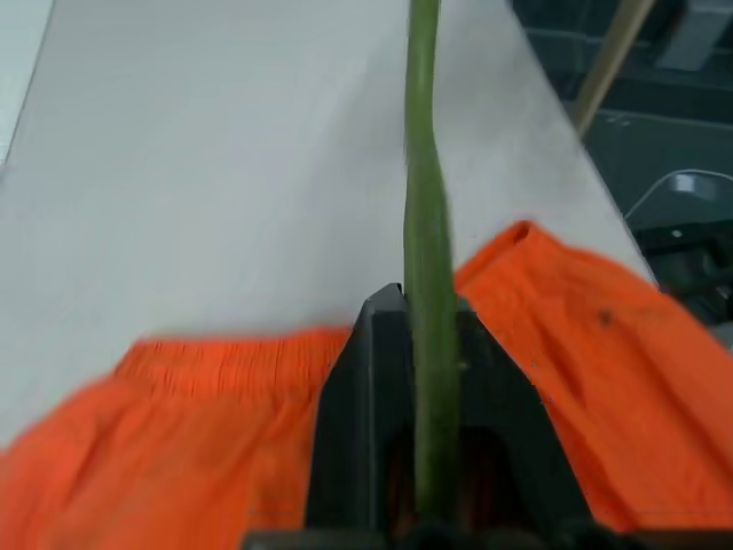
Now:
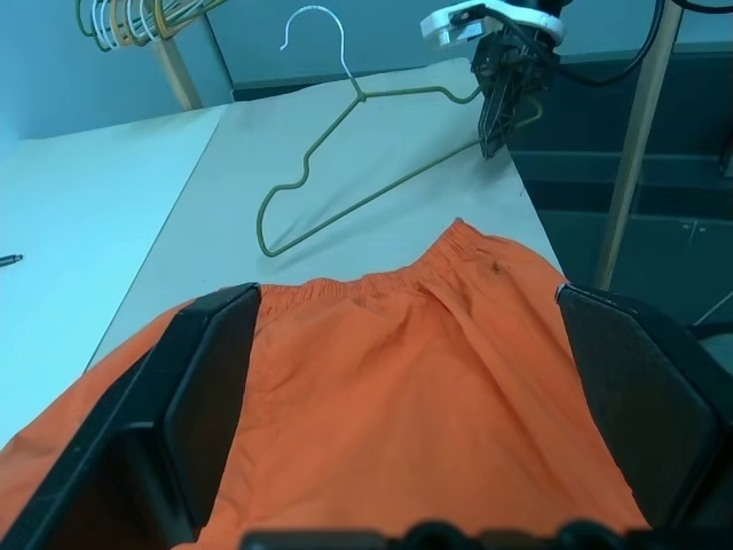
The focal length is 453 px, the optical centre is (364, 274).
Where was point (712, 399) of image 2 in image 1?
on the gripper
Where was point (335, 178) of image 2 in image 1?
[294, 115]
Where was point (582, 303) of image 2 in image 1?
on the gripper
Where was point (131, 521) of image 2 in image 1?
on the gripper
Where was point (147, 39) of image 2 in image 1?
out of view
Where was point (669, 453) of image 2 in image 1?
on the gripper
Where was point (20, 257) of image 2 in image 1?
out of view
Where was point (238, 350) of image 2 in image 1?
on the gripper
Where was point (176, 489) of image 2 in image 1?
on the gripper
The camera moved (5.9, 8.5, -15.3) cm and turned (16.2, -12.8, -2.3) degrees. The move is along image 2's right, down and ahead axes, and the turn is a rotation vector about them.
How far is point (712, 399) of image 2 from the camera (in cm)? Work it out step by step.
Match in image 1: it moves with the camera, so can't triangulate
Estimated depth ≈ 6.1 cm
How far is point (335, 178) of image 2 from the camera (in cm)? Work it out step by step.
Match in image 1: (294, 115)
Lens distortion: small
Corrected for the turn = (294, 115) rotated by (-16.2, 12.8, 2.3) degrees = (401, 250)
Disparity in y = 250 - 178 = 72 px
Pixels from centre = 250 - 274 = -24 px
Depth = (focal length · move down - pixels from centre · move ahead) / disparity = (453 · 8.5 - (-24) · (-15.3)) / 72 = (3850.5 - 367.2) / 72 = 3483.3 / 72 = 48.4 cm
